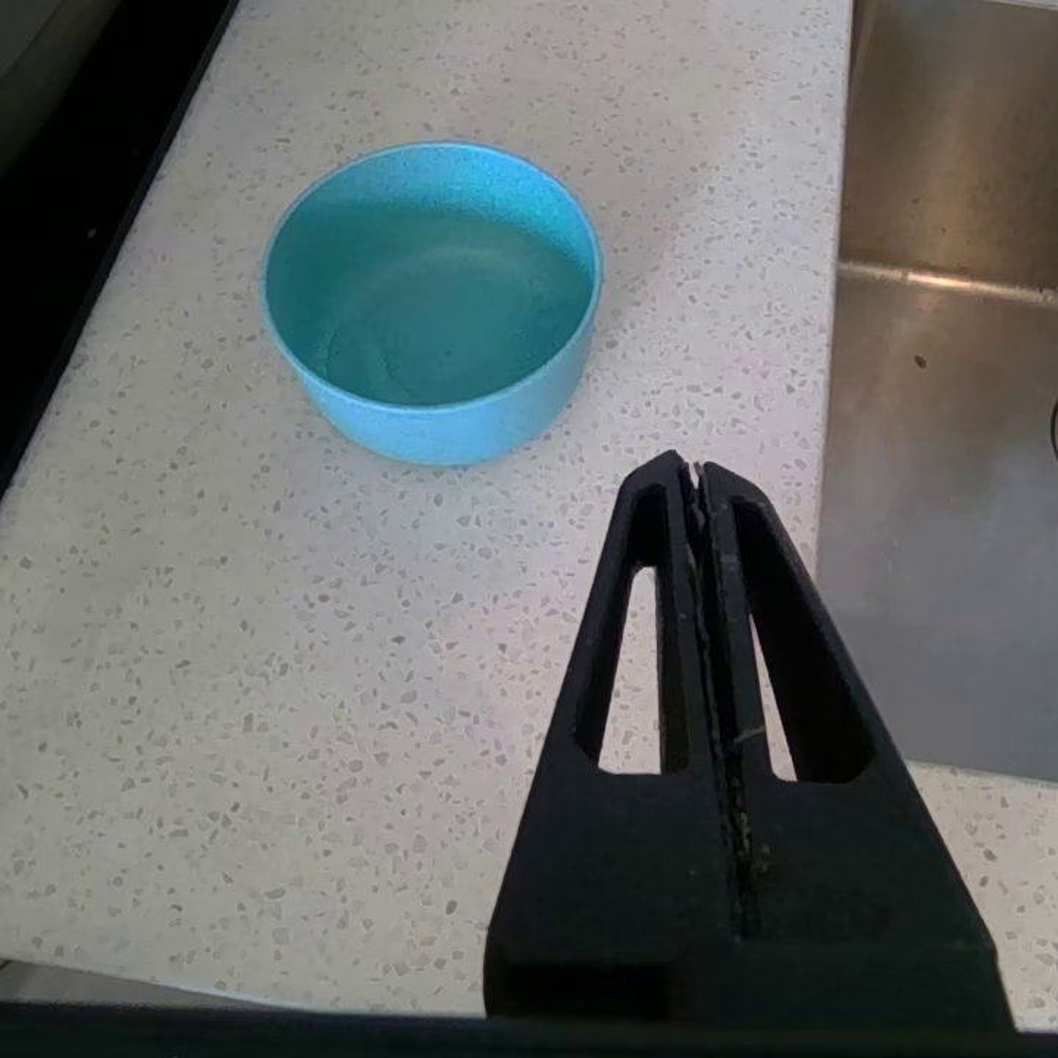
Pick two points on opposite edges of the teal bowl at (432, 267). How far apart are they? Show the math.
Real span ≈ 12.0 cm
Edges: (396, 457), (457, 143)
Span in pixels = √((457 − 396)² + (457 − 143)²) = 320 px
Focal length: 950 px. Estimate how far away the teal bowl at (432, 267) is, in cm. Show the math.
Depth = focal length × real span / span in pixels = 950 × 12.0 / 320 = 35.6 cm
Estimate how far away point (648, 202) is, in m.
0.42
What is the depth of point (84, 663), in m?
0.33
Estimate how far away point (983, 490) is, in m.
0.52
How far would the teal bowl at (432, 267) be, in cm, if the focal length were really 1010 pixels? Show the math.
Depth = focal length × real span / span in pixels = 1010 × 12.0 / 320 = 37.9 cm
